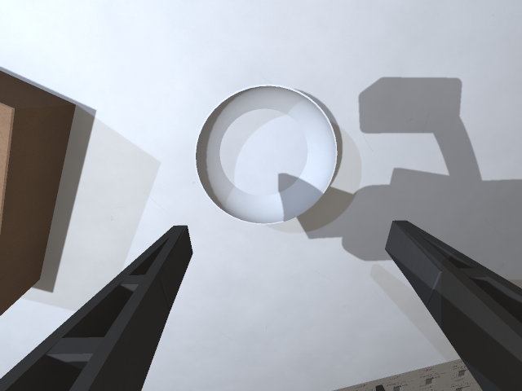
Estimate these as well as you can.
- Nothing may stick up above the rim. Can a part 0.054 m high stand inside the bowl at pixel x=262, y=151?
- no
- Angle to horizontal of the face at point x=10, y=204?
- about 90 deg
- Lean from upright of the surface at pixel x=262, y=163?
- about 90 deg
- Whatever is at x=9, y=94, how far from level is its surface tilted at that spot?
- about 90 deg
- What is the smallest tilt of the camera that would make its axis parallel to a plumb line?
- about 24 deg
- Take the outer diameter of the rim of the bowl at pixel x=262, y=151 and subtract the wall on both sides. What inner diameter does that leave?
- about 0.114 m
